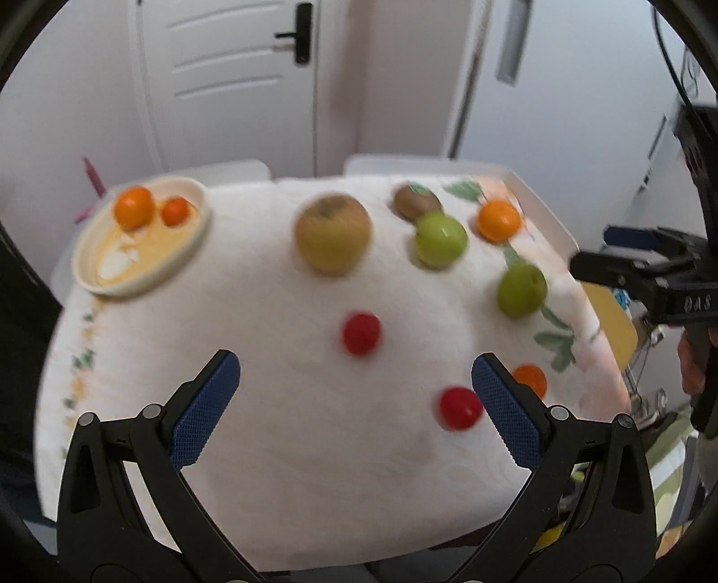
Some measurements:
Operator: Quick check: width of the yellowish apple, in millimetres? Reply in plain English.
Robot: Side to side, the width of the yellowish apple is about 69 mm.
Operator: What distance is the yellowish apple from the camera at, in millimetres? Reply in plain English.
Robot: The yellowish apple lies at roughly 221 mm from the camera.
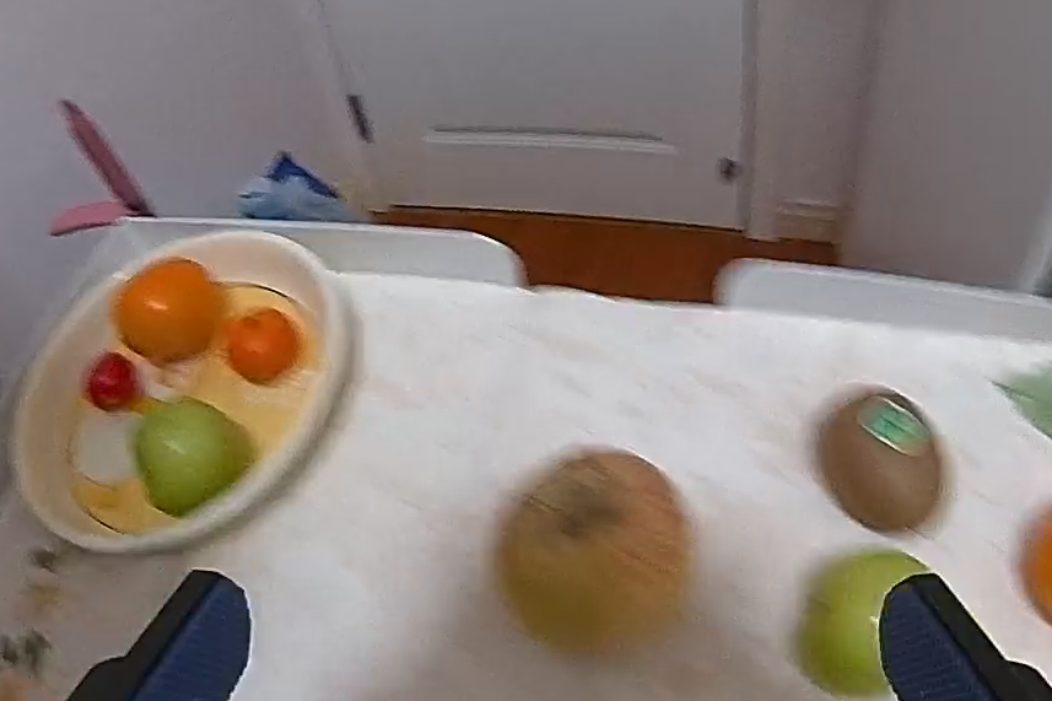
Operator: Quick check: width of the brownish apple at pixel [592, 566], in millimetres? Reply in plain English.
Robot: Side to side, the width of the brownish apple at pixel [592, 566] is about 66 mm.
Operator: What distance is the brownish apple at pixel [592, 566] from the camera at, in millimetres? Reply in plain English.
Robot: The brownish apple at pixel [592, 566] lies at roughly 226 mm from the camera.
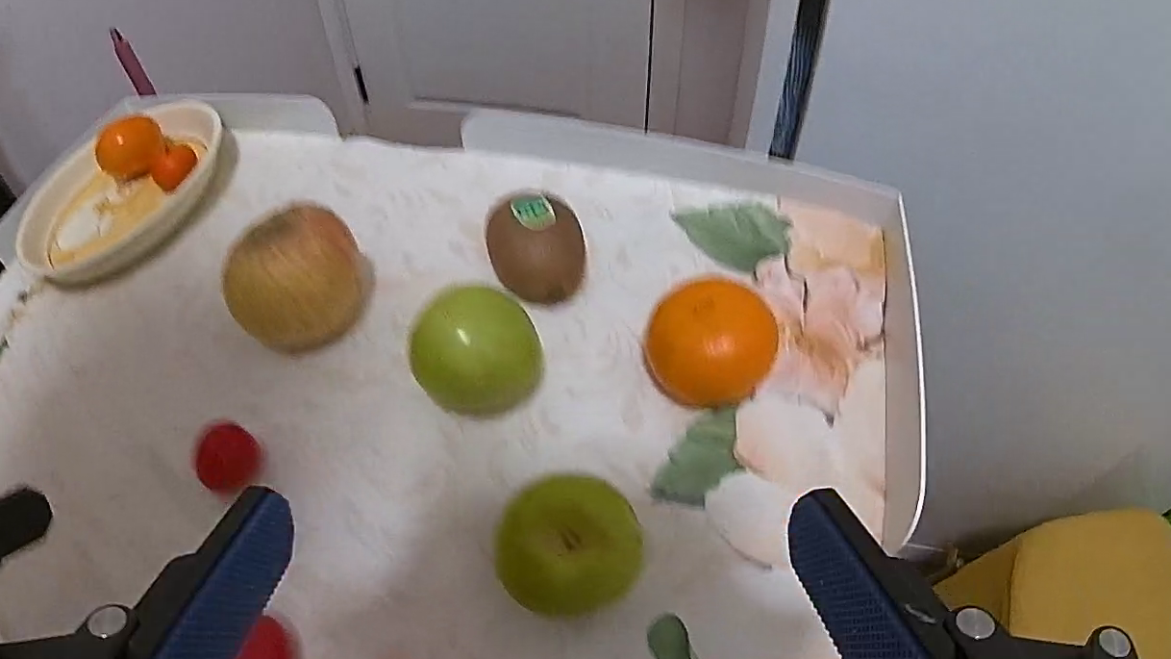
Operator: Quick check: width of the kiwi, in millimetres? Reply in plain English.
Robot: Side to side, the width of the kiwi is about 47 mm.
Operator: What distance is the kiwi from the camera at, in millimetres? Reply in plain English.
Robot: The kiwi lies at roughly 277 mm from the camera.
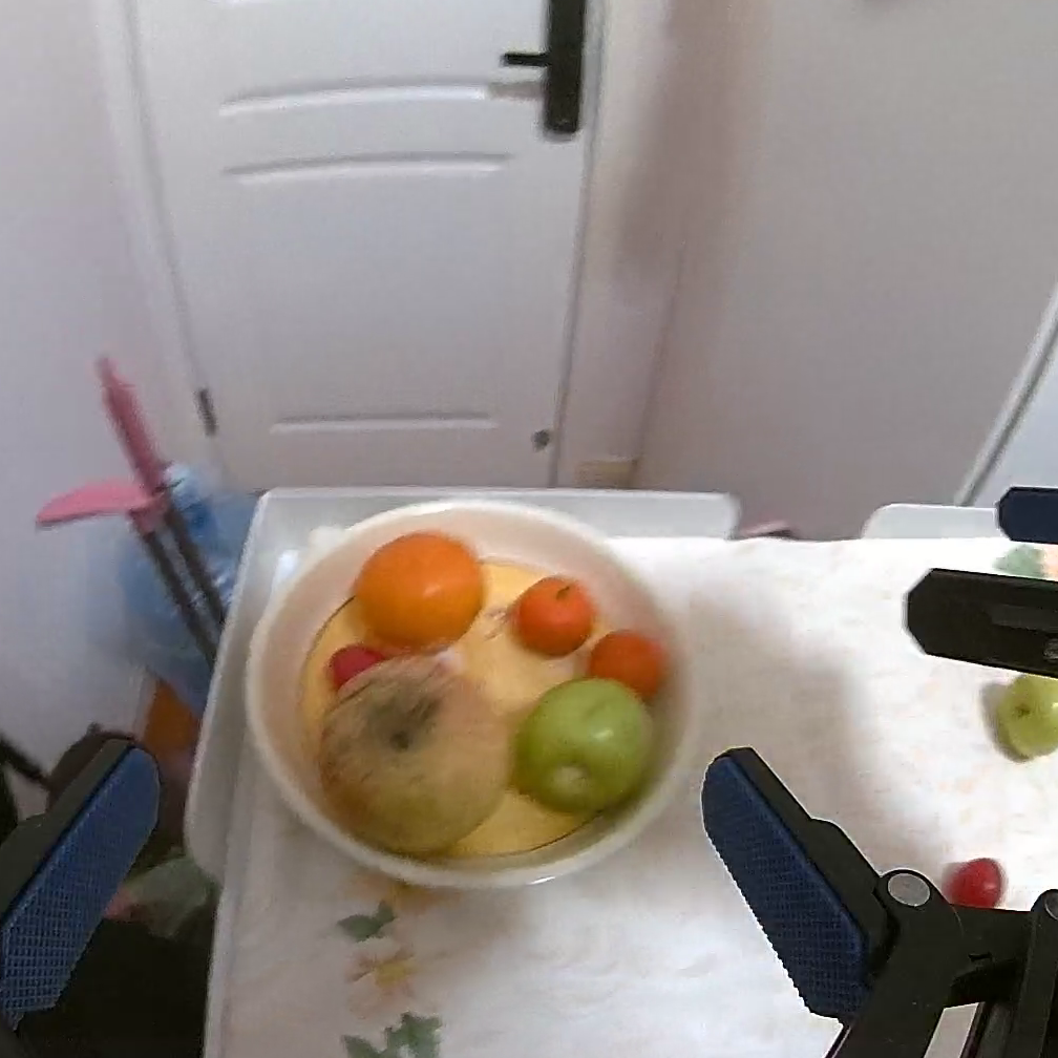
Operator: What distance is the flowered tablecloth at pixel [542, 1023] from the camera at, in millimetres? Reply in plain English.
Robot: The flowered tablecloth lies at roughly 203 mm from the camera.
